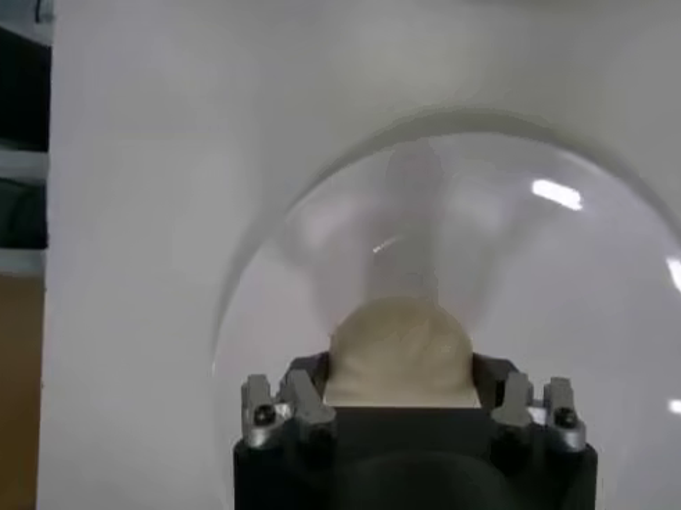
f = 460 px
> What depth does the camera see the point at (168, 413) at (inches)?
Looks like 11.5 inches.
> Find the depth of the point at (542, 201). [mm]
Roughly 278 millimetres from the viewpoint.
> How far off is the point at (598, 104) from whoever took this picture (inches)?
Looks like 11.1 inches.
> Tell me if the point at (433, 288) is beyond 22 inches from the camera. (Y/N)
N
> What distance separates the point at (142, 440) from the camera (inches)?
Somewhere near 11.5 inches.
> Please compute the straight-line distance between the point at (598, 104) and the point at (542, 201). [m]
The distance is about 0.076 metres.
